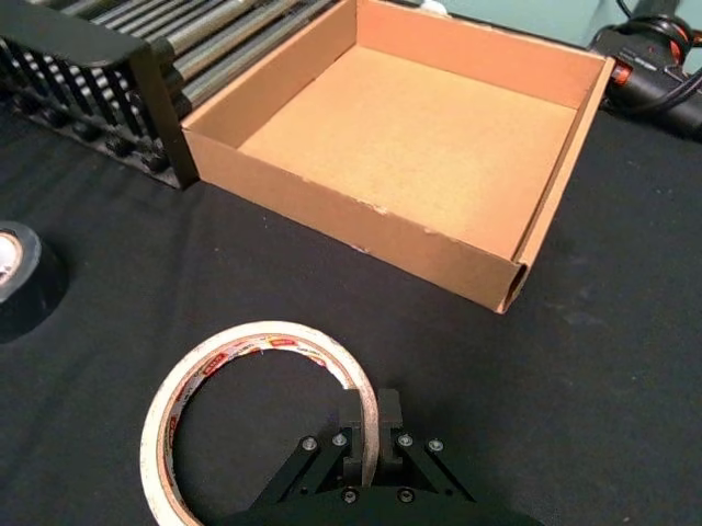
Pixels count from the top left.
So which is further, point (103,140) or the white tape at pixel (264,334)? The farther one is point (103,140).
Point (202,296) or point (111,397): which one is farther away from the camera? The farther one is point (202,296).
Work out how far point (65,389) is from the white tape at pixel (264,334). Estimated: 9.2 cm.
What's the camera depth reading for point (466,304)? 21.5 cm or so.
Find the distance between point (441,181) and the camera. Somewhere near 26.7 cm.
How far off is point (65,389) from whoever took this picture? About 19.1 cm.
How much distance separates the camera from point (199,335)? It's roughly 20.6 cm from the lens.
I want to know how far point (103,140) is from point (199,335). Roughly 16.7 cm in a straight line.
